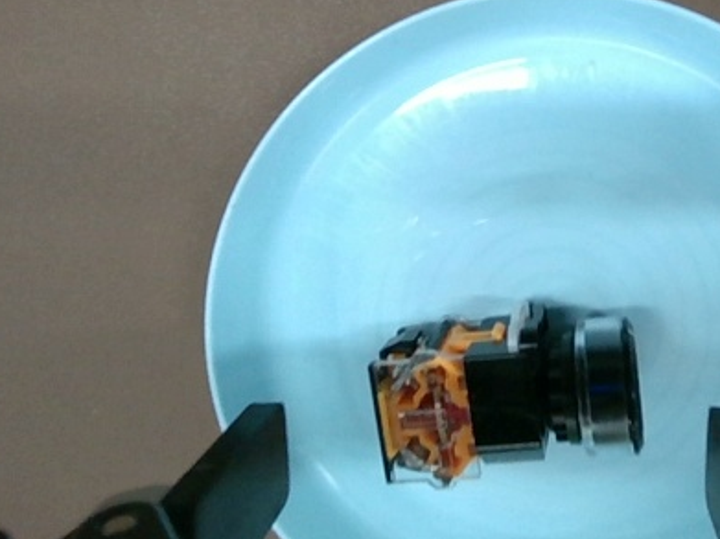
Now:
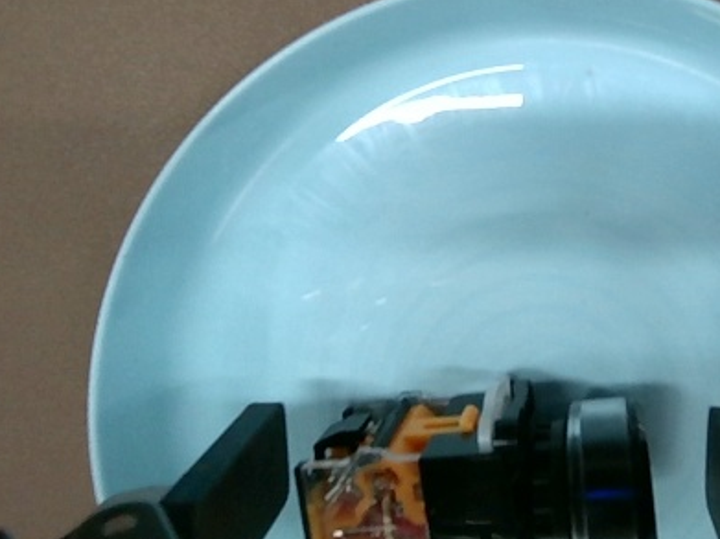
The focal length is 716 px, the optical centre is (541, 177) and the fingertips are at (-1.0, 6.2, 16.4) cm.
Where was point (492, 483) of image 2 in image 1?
[517, 377]
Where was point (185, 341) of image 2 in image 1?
[273, 276]
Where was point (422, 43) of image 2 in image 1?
[460, 40]
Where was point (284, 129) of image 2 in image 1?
[352, 108]
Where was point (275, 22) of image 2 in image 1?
[341, 22]
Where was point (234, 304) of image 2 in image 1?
[311, 246]
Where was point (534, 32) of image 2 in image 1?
[549, 32]
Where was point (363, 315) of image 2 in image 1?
[413, 254]
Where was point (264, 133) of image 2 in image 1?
[336, 111]
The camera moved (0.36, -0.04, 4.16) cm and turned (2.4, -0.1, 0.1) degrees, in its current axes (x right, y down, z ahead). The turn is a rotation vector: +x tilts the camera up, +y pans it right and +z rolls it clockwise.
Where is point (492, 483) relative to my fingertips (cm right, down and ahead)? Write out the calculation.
Match in image 1: (517, 377)
Lens distortion: small
Without the rotation = (517, 377) rotated by (-2.4, 0.1, -0.1) degrees = (518, 410)
Parallax in y = 410 - 483 = -73 px
Pixels from centre = 410 - 177 = 233 px
Depth = (focal length * move down - pixels from centre * move ahead) / parallax = (716 * (-0.04) - 233 * 4.16) / (-73) = (-28.64 - 969.28) / (-73) = -997.92 / (-73) = 13.7 cm
Right of the camera = (x - centre x) * depth / focal length = (492 - 541) * 13.7 / 716 = -0.9 cm
Down from the camera = (y - centre y) * depth / focal length = (483 - 177) * 13.7 / 716 = 5.9 cm
From the fingertips = (right, down, depth) - fingertips = (-0.9, 5.9, 13.7) - (-1.0, 6.2, 16.4) = (0.1, -0.3, -2.7) cm
Would the fingertips close on that exact spot? maybe
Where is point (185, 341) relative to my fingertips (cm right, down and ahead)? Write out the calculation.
Match in image 1: (273, 276)
Lens distortion: small
Without the rotation = (273, 276) rotated by (-2.4, 0.1, -0.1) degrees = (273, 307)
Parallax in x = 273 - 185 = 88 px
Pixels from centre = 273 - 541 = -268 px
Depth = (focal length * move right - pixels from centre * move ahead) / parallax = (716 * 0.36 - (-268) * 4.16) / 88 = (257.76 - (-1114.88)) / 88 = 1372.64 / 88 = 15.6 cm
Right of the camera = (x - centre x) * depth / focal length = (185 - 541) * 15.6 / 716 = -7.8 cm
Down from the camera = (y - centre y) * depth / focal length = (341 - 177) * 15.6 / 716 = 3.6 cm
From the fingertips = (right, down, depth) - fingertips = (-7.8, 3.6, 15.6) - (-1.0, 6.2, 16.4) = (-6.8, -2.6, -0.8) cm
Would the fingertips close on that exact spot? no
